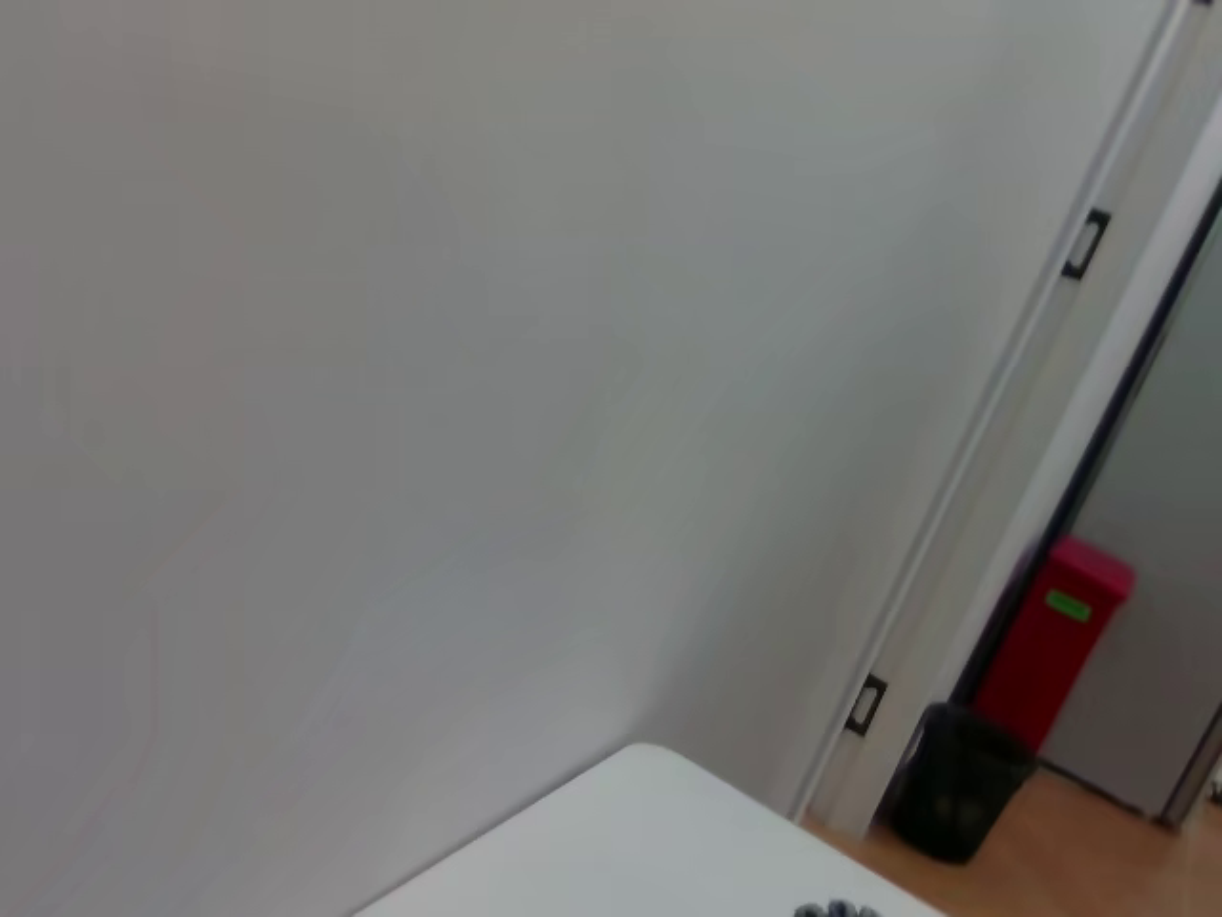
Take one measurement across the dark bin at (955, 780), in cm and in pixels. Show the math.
Actual size ≈ 30.8 cm
Edge pixels: (916, 847), (990, 722)
Size in the image = sqrt((990 - 916)^2 + (847 - 722)^2) = 145 px
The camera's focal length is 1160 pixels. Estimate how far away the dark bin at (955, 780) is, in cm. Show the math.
Distance from the camera = focal length * actual size / size in the image = 1160 * 30.8 / 145 = 246.4 cm
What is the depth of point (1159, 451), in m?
2.713
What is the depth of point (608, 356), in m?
0.496
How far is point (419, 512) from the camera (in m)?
0.422
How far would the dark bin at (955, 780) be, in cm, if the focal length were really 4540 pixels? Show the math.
Distance from the camera = focal length * actual size / size in the image = 4540 * 30.8 / 145 = 964.4 cm
